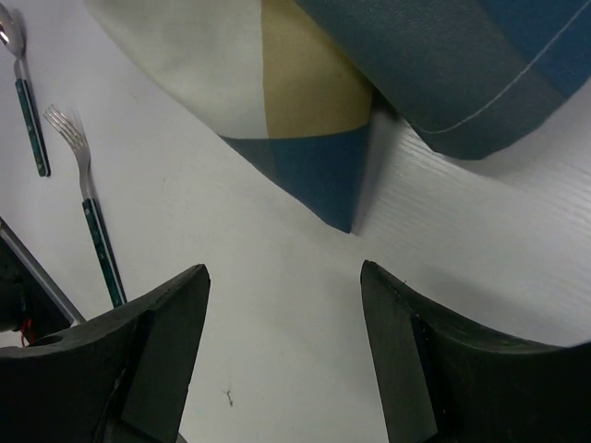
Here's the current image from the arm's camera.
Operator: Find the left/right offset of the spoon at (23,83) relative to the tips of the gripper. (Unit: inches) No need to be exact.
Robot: 12 inches left.
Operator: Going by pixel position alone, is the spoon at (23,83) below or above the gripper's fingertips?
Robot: Above.
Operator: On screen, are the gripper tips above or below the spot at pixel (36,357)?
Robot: Above.
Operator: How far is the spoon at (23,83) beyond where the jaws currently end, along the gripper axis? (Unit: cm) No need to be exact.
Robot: Roughly 30 centimeters.
